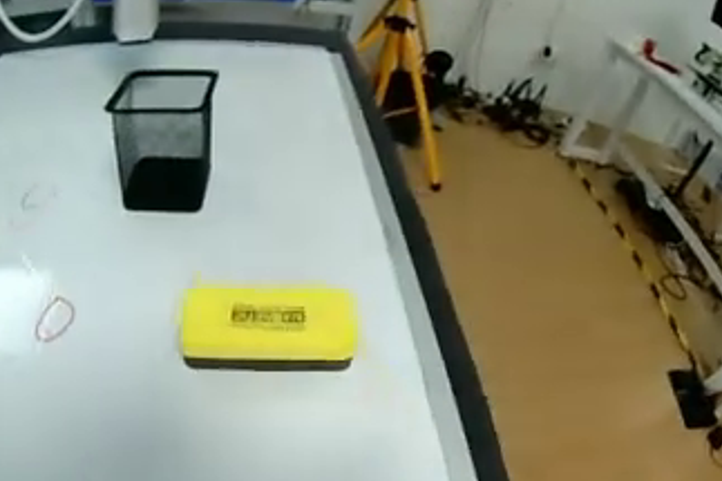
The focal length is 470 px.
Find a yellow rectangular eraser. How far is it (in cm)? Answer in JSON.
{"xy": [251, 327], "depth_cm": 27.6}
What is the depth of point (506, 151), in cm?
223.8
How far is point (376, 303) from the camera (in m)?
0.346
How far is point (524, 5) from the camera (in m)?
2.186
